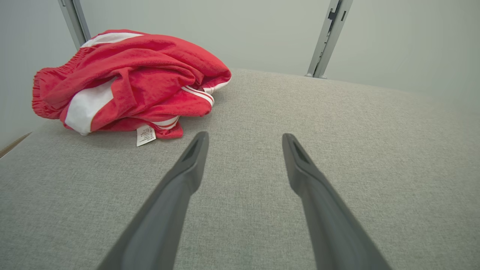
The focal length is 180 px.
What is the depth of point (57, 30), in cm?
57.1
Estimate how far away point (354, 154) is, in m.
0.255
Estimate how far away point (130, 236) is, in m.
0.053
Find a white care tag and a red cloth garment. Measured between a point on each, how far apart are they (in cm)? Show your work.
White care tag: at (145, 132), depth ≈ 24.2 cm
Red cloth garment: at (139, 79), depth ≈ 20.9 cm
Difference across the image ≈ 6.3 cm
Depth difference = 24.2 - 20.9 = 3.3 cm
Distance = sqrt(difference across the image^2 + depth difference^2) = sqrt(6.3^2 + 3.3^2) = 7.1 cm
